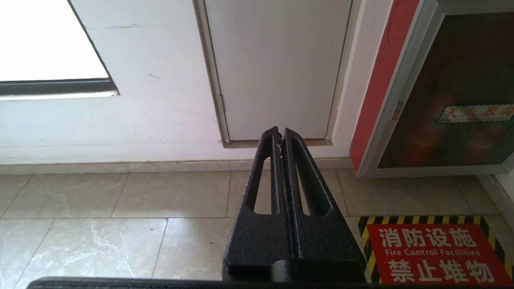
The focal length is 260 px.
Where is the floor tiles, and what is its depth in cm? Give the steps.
Pixel: (120, 224)
Edges: (33, 254), (161, 243)
Size in the image = sqrt((161 - 33)^2 + (254 - 243)^2) = 128 px
Actual size: about 60.6 cm
Distance from the camera = focal length * actual size / size in the image = 260 * 60.6 / 128 = 123.1 cm
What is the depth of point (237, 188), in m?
1.397
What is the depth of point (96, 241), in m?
1.242
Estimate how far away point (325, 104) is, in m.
1.202
